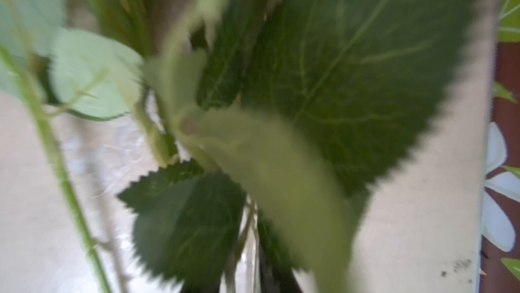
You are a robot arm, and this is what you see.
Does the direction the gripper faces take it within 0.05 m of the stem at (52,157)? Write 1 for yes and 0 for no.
0

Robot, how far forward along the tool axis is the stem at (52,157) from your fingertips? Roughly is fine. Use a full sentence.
To be level with the stem at (52,157), the gripper must still advance 0.03 m.

